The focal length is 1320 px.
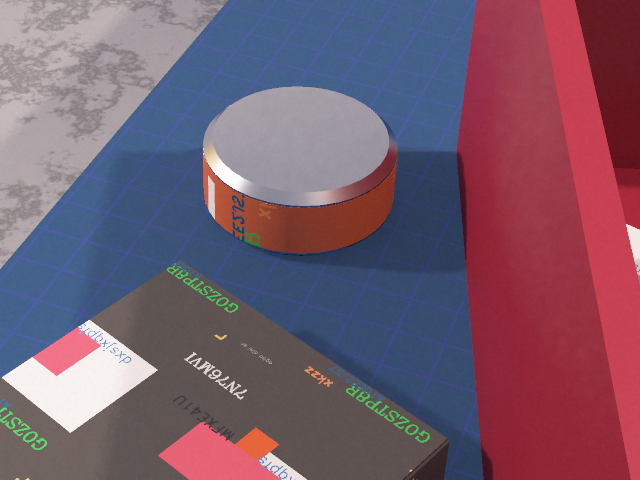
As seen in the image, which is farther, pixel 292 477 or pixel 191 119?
pixel 191 119

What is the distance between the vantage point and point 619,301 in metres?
0.303

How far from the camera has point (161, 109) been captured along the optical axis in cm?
64.4

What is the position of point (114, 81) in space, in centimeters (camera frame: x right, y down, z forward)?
(-28.5, -22.0, 182.9)

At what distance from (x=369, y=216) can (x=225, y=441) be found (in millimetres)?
149

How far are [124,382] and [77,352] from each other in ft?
0.076

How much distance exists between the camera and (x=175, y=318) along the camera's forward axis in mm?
493

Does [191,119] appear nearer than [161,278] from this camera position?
No

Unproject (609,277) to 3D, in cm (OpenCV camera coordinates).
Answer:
(6.8, 0.9, 30.9)

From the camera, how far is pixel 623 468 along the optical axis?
0.270 meters

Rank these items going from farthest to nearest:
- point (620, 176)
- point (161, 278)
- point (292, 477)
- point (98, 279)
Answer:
point (620, 176) → point (98, 279) → point (161, 278) → point (292, 477)

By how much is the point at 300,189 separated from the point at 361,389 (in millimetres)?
109

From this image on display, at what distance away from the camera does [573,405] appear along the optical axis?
32.4cm

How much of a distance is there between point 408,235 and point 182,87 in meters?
0.153

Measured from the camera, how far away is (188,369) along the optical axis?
47.3 centimetres

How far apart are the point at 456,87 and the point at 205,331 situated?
24.0cm

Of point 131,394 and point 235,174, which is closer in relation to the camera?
point 131,394

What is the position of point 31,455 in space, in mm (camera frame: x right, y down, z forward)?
(-96, 72, 441)

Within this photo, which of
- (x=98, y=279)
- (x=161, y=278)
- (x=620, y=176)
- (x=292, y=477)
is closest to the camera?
(x=292, y=477)

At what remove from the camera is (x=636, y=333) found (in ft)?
0.970

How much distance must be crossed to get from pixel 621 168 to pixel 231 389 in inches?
9.65

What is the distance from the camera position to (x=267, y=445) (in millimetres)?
448

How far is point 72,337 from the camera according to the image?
0.483m
